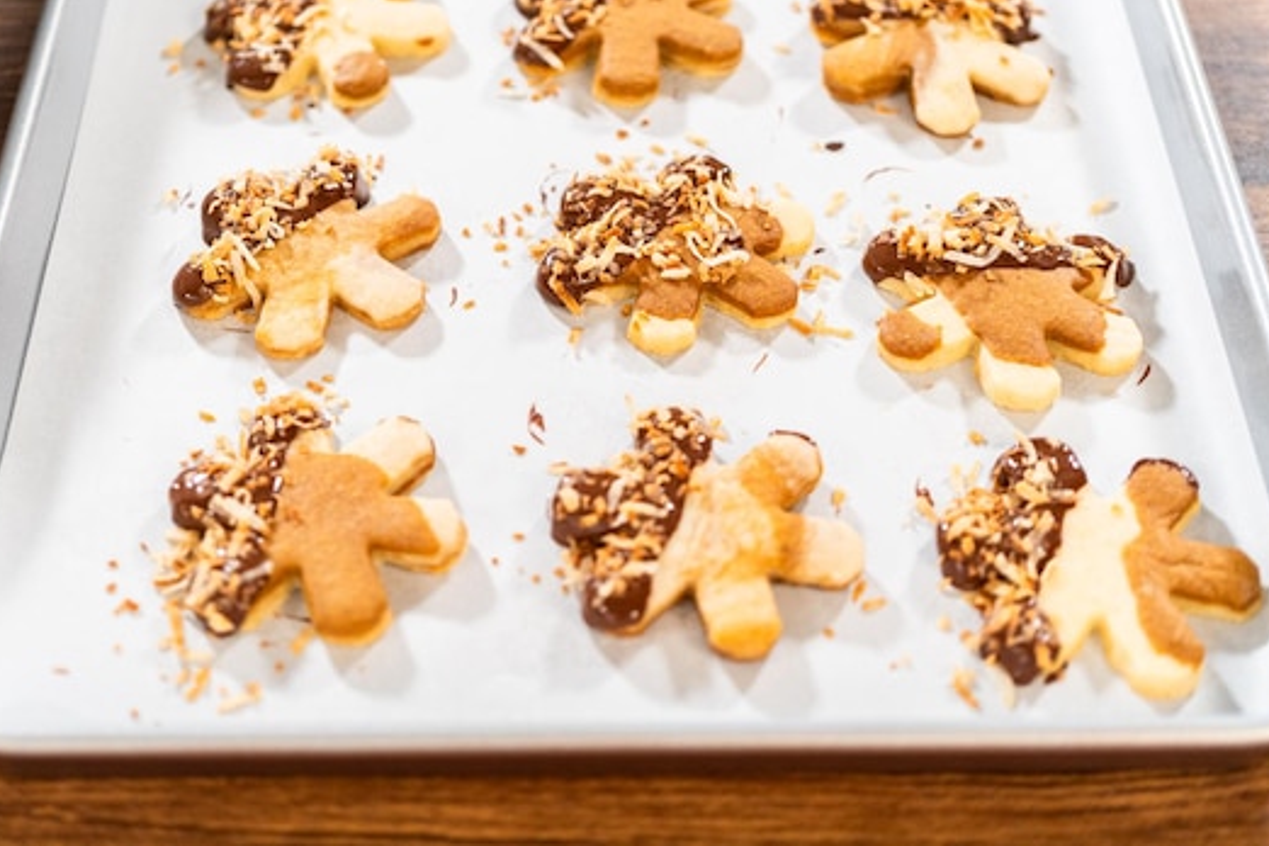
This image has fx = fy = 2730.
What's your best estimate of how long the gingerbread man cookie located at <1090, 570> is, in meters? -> Approx. 0.078 meters.
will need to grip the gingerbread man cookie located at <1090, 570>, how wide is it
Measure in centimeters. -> Approx. 5.2 centimeters.
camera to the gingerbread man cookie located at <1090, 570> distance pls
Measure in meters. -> Approx. 0.617 meters.
